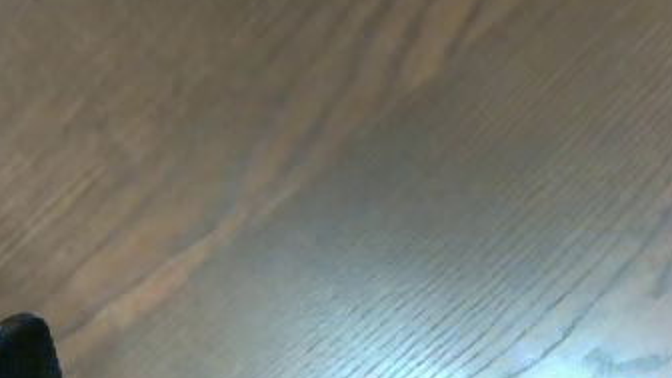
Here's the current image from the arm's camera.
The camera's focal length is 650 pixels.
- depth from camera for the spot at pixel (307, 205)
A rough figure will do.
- 370 millimeters
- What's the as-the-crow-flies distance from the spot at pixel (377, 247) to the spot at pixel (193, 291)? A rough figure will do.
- 110 millimeters
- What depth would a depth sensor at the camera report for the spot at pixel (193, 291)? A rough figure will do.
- 385 millimeters
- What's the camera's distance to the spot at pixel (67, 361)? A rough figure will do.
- 400 millimeters
